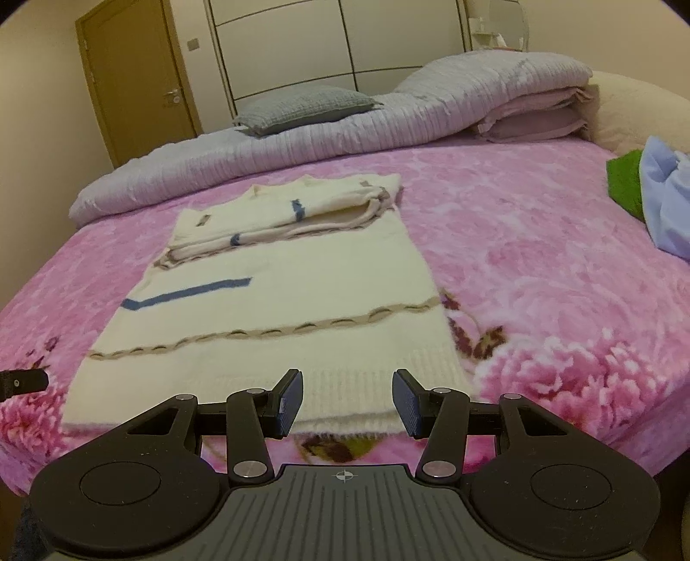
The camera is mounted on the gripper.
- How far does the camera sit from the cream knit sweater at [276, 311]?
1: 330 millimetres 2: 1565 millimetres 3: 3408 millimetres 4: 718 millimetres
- 1: 330 millimetres
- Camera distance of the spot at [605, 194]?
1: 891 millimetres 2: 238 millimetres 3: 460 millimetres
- 3: 460 millimetres
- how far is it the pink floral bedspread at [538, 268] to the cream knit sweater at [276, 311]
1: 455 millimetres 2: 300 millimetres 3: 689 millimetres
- 2: 300 millimetres
